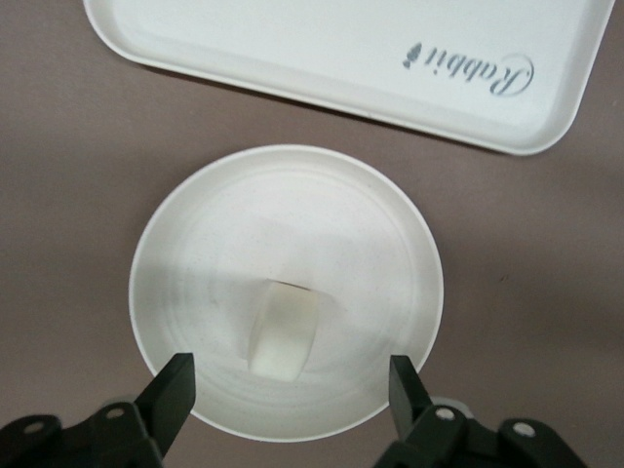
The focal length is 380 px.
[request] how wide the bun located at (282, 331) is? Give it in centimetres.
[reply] 4.1 cm
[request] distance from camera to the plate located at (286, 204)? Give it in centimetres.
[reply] 24.5 cm
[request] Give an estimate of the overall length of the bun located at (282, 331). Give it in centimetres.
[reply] 6.1 cm
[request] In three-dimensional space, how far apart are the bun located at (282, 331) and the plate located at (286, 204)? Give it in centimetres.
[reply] 8.0 cm
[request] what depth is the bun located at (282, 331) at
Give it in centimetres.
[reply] 22.7 cm
